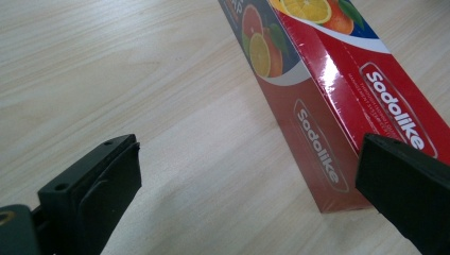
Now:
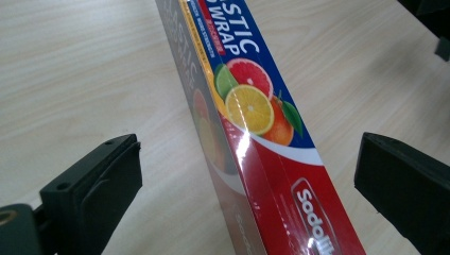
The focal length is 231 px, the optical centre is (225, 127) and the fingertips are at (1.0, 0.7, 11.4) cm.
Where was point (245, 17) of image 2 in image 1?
out of view
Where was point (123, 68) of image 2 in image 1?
[172, 9]
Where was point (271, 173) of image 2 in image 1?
[335, 55]
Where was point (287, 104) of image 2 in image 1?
[343, 2]
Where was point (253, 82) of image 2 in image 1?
out of view
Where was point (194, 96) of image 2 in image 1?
[243, 17]
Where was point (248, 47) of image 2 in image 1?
out of view
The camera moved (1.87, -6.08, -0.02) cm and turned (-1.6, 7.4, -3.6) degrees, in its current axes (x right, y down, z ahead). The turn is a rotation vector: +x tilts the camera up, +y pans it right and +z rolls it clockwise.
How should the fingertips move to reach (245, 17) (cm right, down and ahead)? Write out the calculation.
Same point in image 1: out of view, so can't triangulate
Estimated depth ≈ 16.2 cm
Right of the camera = (x - centre x) * depth / focal length = (245 - 225) * 16.2 / 231 = 1.4 cm
Down from the camera = (y - centre y) * depth / focal length = (17 - 127) * 16.2 / 231 = -7.7 cm
From the fingertips = (right, down, depth) - fingertips = (1.4, -7.7, 16.2) - (1.0, 0.7, 11.4) = (0.4, -8.4, 4.8) cm
Between the fingers? no
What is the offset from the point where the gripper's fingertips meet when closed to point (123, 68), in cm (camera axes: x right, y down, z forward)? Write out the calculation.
Same point in image 1: (172, 9)
Lens distortion: small
Without the rotation = (172, 9) rotated by (1.6, -7.4, 3.6) degrees = (147, -8)
Disparity in y = -8 - 68 = -76 px
Pixels from centre = -8 - 127 = -135 px
Depth = (focal length * move down - pixels from centre * move ahead) / disparity = (231 * (-6.08) - (-135) * (-0.02)) / (-76) = (-1404.48 - 2.7) / (-76) = -1407.18 / (-76) = 18.5 cm
Right of the camera = (x - centre x) * depth / focal length = (123 - 225) * 18.5 / 231 = -8.2 cm
Down from the camera = (y - centre y) * depth / focal length = (68 - 127) * 18.5 / 231 = -4.7 cm
From the fingertips = (right, down, depth) - fingertips = (-8.2, -4.7, 18.5) - (1.0, 0.7, 11.4) = (-9.2, -5.4, 7.1) cm
Between the fingers? no
